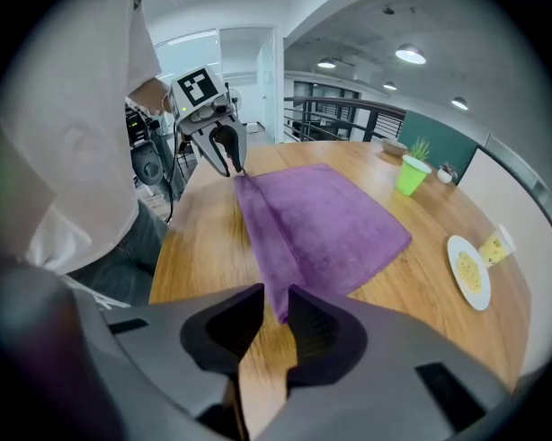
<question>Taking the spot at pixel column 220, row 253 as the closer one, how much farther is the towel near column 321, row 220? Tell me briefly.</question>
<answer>By about 3.1cm.</answer>
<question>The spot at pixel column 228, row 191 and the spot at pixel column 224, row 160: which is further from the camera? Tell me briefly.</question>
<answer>The spot at pixel column 228, row 191 is the farther one.</answer>
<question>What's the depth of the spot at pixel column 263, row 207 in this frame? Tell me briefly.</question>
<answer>Close to 23.4cm.</answer>
